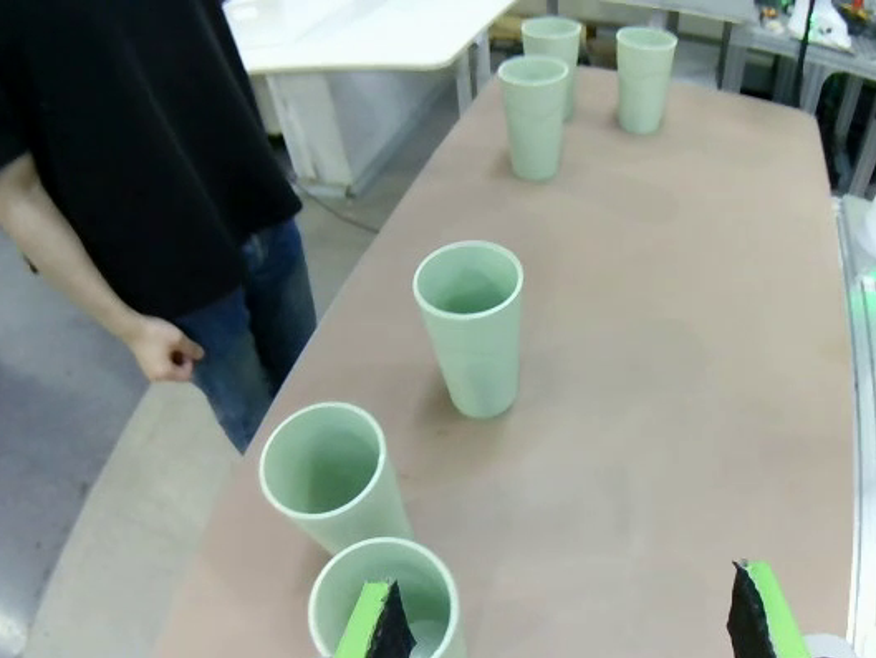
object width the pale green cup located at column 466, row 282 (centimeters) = 8
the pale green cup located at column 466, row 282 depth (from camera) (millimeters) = 518
